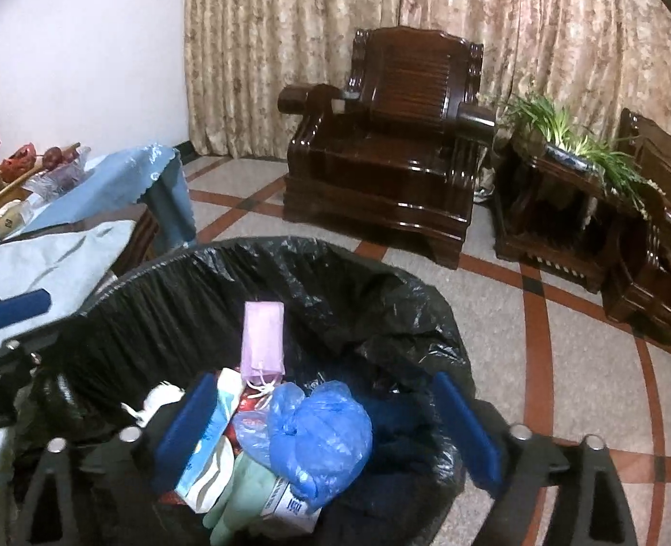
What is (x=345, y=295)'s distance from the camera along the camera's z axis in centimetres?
26.0

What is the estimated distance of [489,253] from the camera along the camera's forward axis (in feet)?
3.990

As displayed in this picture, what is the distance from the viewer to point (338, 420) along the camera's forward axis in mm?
172

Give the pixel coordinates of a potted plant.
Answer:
(570, 140)

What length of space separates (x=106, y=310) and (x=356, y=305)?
241 mm

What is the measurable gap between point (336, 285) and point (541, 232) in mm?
1360

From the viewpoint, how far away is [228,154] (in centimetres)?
223.5

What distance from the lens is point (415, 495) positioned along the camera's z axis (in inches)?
4.29

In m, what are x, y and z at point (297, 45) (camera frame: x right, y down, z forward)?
(-0.237, -1.541, 1.549)

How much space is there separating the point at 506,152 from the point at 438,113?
42.5cm

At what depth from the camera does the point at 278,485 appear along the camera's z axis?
0.171 meters

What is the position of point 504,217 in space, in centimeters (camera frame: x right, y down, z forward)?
(78.9, -26.8, 120.3)

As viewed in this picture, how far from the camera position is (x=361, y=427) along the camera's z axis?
0.163m

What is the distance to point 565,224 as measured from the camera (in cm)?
125.8

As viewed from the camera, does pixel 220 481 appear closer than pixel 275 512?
No

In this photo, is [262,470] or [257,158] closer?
[262,470]

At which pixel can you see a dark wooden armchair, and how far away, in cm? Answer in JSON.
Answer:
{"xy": [392, 140], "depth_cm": 133.1}

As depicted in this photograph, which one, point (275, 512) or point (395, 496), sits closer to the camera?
point (395, 496)

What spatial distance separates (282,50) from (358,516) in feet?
7.412
